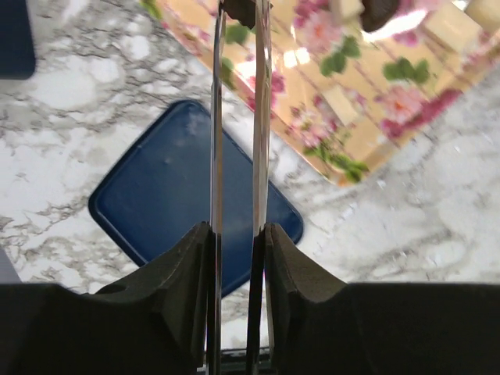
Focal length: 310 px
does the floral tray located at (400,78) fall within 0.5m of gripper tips yes
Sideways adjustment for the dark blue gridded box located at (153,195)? left: 0.10m
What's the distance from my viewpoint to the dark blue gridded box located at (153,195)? roughly 0.34m
